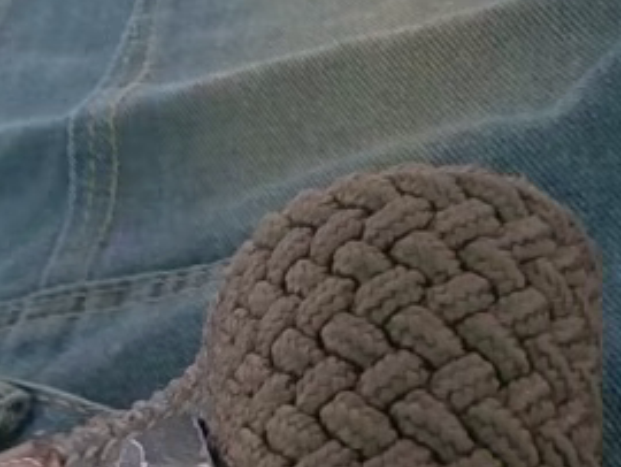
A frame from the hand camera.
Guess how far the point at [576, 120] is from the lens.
About 7.1 in.

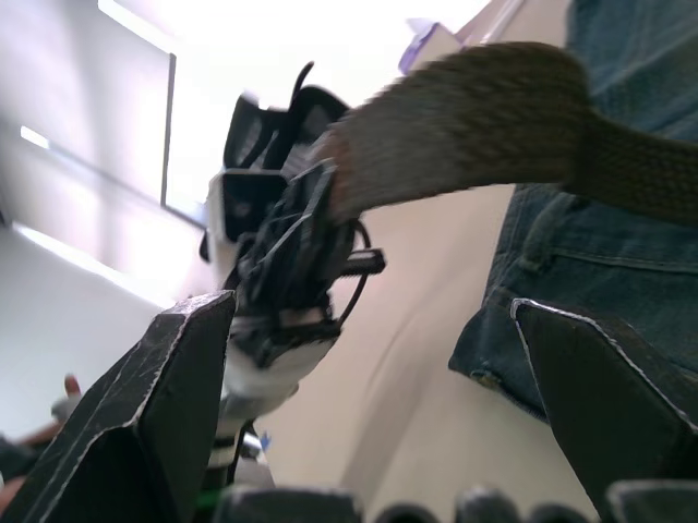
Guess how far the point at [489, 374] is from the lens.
About 8.9 in.

